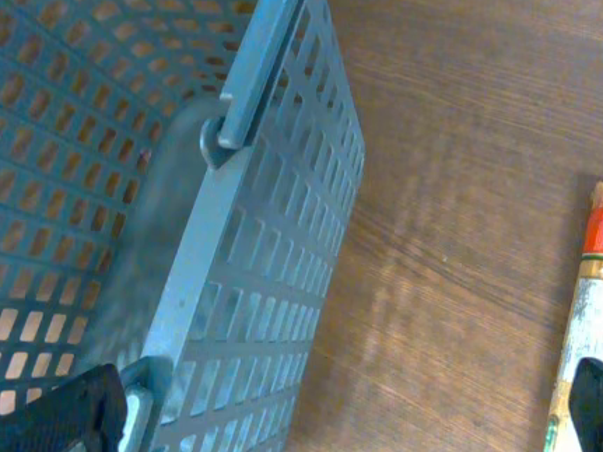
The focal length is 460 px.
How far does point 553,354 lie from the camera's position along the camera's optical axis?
0.349m

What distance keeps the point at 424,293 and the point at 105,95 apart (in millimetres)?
341

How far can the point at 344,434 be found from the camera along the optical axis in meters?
0.396

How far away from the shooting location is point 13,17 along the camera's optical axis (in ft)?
1.120

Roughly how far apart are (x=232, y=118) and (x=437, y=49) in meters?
0.375

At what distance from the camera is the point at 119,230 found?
0.491 metres

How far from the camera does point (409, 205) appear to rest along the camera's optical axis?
0.430 metres

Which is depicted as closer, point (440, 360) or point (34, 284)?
point (440, 360)

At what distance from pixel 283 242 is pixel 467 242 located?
213 mm

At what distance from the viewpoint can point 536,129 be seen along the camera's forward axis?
1.324 feet

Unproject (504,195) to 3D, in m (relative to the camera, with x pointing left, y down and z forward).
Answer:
(-0.186, -0.028, 0.399)

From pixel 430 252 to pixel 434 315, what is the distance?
0.188 feet

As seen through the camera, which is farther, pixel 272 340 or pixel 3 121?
pixel 3 121

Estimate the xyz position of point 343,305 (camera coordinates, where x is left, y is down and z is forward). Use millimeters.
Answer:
(-40, 75, 428)

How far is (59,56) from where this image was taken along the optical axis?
1.257 ft

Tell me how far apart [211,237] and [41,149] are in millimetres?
299

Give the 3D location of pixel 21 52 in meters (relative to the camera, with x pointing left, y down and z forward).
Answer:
(0.205, -0.128, 0.356)

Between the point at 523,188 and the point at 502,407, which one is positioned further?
the point at 523,188

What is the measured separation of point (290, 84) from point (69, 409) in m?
0.171

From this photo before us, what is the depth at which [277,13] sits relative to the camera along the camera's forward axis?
0.172 m

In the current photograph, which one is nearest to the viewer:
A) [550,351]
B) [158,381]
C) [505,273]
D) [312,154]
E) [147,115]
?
[158,381]

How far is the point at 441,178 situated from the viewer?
0.425 metres

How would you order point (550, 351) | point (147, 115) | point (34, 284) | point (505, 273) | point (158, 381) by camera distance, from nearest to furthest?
point (158, 381), point (550, 351), point (505, 273), point (34, 284), point (147, 115)
